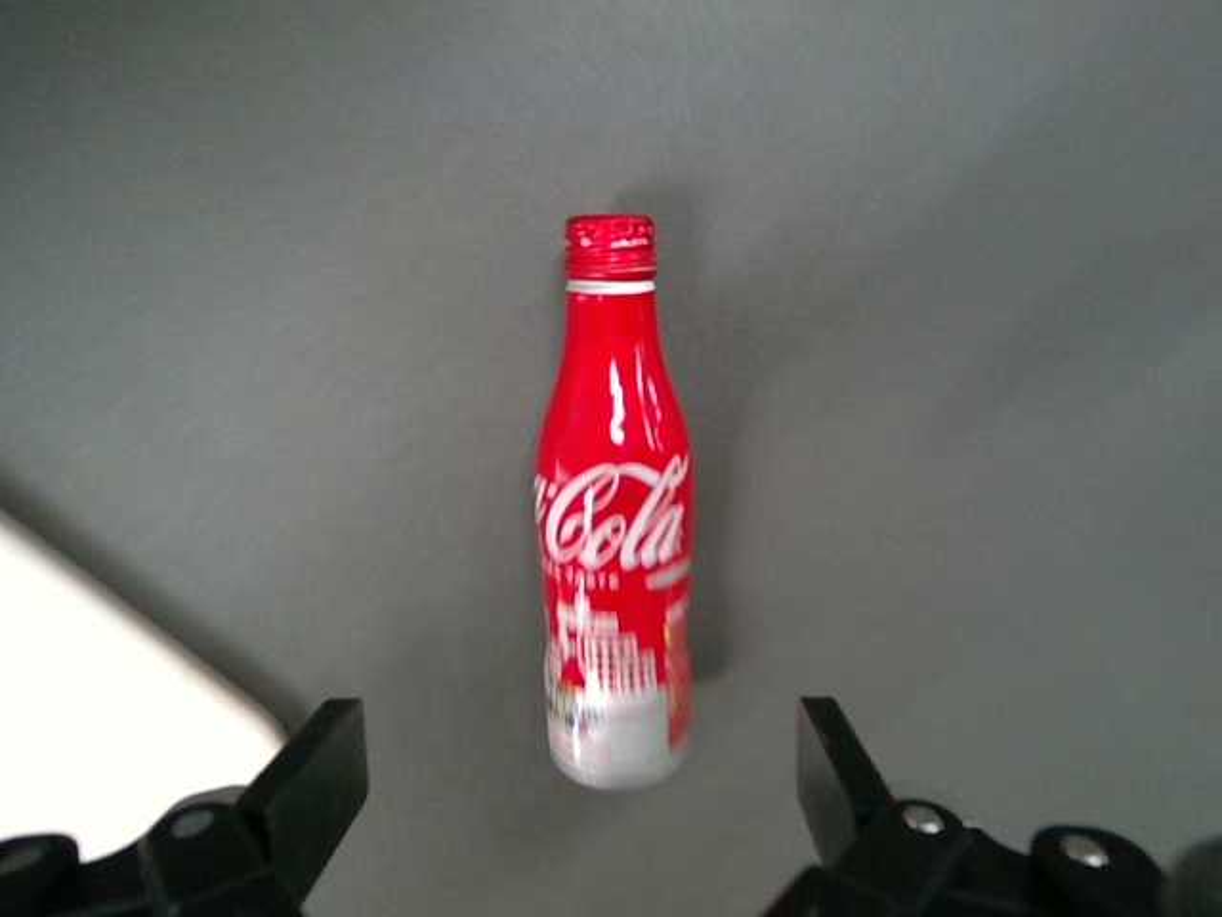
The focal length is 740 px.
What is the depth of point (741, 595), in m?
0.280
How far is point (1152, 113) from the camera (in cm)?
23.7
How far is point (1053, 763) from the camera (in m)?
0.306
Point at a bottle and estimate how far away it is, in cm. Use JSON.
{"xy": [615, 518], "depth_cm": 20.7}
